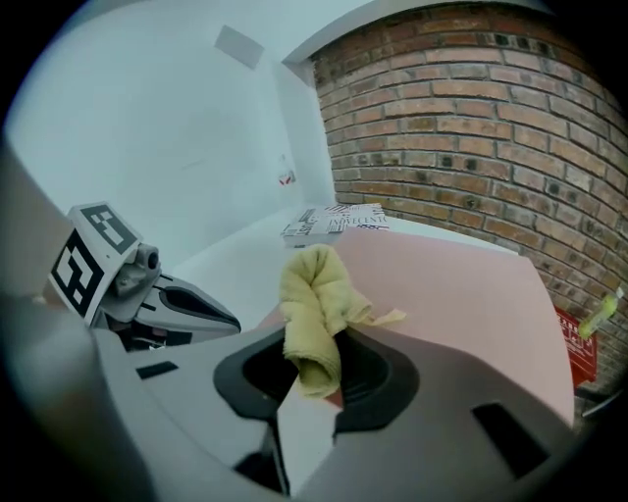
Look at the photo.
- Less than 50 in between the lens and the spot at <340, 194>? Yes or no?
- yes
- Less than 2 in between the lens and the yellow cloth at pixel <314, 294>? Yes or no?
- no
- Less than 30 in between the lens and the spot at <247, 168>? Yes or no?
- yes
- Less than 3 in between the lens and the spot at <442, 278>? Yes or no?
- no
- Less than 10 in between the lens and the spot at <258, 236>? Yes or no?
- no
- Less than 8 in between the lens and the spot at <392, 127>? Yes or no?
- no
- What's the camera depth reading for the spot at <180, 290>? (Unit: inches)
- Its depth is about 5.1 in.
